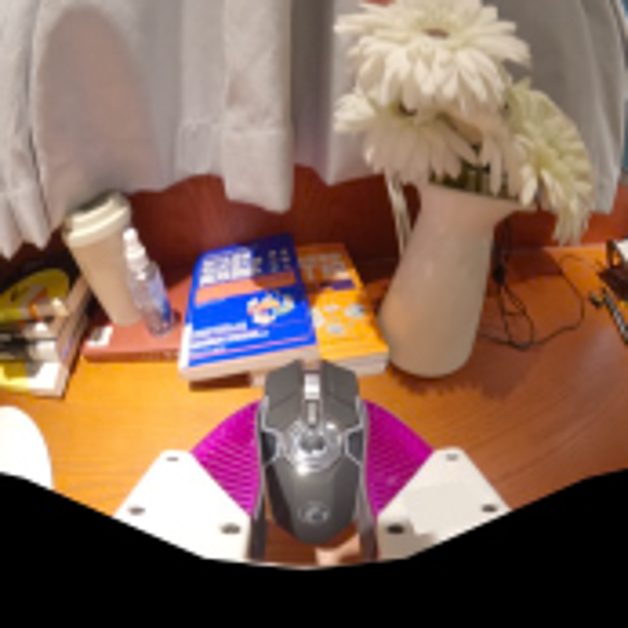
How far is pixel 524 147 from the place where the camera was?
0.138 m

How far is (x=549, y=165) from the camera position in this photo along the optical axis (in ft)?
0.448

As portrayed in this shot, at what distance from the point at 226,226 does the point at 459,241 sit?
0.314 meters

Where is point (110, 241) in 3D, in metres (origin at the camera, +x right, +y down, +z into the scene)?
(-0.219, -0.073, 0.284)

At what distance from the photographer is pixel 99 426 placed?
0.287 m

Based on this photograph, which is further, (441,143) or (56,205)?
(56,205)

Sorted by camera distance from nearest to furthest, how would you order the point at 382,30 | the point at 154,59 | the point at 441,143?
the point at 382,30 < the point at 441,143 < the point at 154,59

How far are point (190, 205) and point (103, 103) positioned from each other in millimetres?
202

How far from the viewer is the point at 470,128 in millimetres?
161

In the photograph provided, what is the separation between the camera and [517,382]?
33.5 cm

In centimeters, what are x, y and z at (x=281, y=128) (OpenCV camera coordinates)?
(-2.4, -13.9, 21.1)

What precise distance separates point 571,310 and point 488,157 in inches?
18.24

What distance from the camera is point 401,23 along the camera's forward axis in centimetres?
11.9

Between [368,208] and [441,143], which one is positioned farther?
[368,208]

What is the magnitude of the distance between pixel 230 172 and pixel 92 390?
1.026ft

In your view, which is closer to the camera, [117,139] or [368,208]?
[117,139]

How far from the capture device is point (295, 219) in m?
0.444

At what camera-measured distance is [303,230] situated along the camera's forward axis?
458 millimetres

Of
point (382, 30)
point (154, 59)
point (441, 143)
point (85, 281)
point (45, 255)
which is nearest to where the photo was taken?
point (382, 30)

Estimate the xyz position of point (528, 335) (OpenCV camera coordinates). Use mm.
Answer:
(315, 40, 389)

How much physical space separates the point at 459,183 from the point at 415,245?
8.7 centimetres

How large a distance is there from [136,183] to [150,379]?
0.233 metres

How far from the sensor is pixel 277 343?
31.5cm
